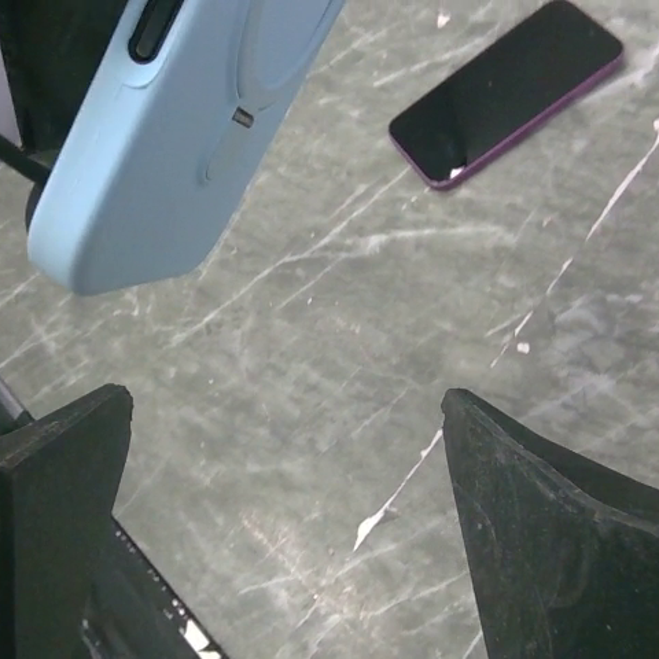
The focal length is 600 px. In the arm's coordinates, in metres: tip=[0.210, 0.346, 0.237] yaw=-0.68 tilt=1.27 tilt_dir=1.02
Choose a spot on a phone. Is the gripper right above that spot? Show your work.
Phone: pixel (555, 55)
Spot straight below the gripper: (446, 491)
Offset right in the picture: about 0.099 m
Offset up in the picture: about 0.270 m
Picture right, in the arm's axes = (cos(yaw), sin(yaw)) = (cos(-0.68), sin(-0.68)) = (0.778, -0.629)
Picture up, in the arm's axes = (-sin(yaw), cos(yaw)) = (0.629, 0.778)
Move = offset right * picture right + offset up * picture up = 0.099 * (0.778, -0.629) + 0.270 * (0.629, 0.778) = (0.247, 0.148) m
Target = tip + move = (0.210, 0.346) + (0.247, 0.148) = (0.457, 0.494) m
Distance to move = sqrt(0.247^2 + 0.148^2) = 0.288 m
Lined up (within 0.02 m)? 0.288 >= 0.02, so no
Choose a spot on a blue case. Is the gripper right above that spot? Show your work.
Blue case: pixel (180, 117)
Spot straight below the gripper: (446, 491)
Offset right in the picture: about 0.003 m
Offset up in the picture: about 0.045 m
Picture right, in the arm's axes = (cos(yaw), sin(yaw)) = (cos(-0.68), sin(-0.68)) = (0.778, -0.629)
Picture up, in the arm's axes = (-sin(yaw), cos(yaw)) = (0.629, 0.778)
Move = offset right * picture right + offset up * picture up = 0.003 * (0.778, -0.629) + 0.045 * (0.629, 0.778) = (0.031, 0.033) m
Target = tip + move = (0.210, 0.346) + (0.031, 0.033) = (0.241, 0.379) m
Distance to move = sqrt(0.031^2 + 0.033^2) = 0.045 m
Lined up (within 0.02 m)? 0.045 >= 0.02, so no
